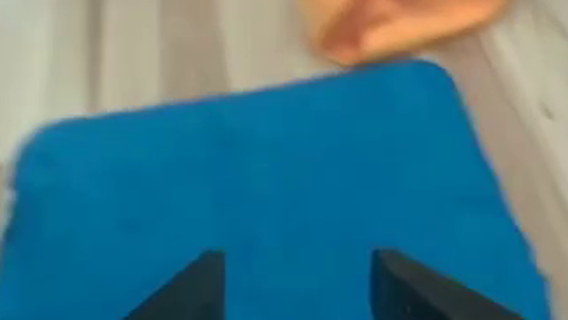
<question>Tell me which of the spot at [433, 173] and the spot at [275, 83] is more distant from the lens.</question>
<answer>The spot at [275, 83] is deeper.</answer>
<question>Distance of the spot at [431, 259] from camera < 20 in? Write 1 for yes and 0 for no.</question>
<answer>1</answer>
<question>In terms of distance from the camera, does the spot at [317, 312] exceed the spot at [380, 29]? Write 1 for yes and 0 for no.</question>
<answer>0</answer>
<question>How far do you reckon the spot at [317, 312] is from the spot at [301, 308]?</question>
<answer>Somewhere around 0.3 in.</answer>
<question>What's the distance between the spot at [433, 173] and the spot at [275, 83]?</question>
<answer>About 4.6 in.</answer>
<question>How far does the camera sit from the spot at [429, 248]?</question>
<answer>About 11.5 in from the camera.</answer>
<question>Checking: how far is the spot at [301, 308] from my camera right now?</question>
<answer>It's 11.0 in away.</answer>
